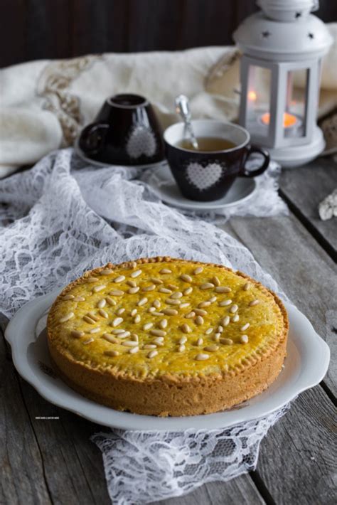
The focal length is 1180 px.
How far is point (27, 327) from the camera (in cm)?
109.8
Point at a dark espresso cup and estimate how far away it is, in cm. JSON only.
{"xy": [210, 163], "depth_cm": 136.7}
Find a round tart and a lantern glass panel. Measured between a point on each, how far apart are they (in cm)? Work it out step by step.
Round tart: pixel (167, 336), depth: about 103.9 cm
Lantern glass panel: pixel (259, 99), depth: about 160.5 cm
Gap in the image plane: about 30.7 cm
Depth gap = 160.5 - 103.9 = 56.6 cm
Straight-line distance = sqrt(gap in the image plane^2 + depth gap^2) = sqrt(30.7^2 + 56.6^2) = 64.4 cm
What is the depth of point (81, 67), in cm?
163.1
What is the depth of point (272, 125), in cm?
148.0
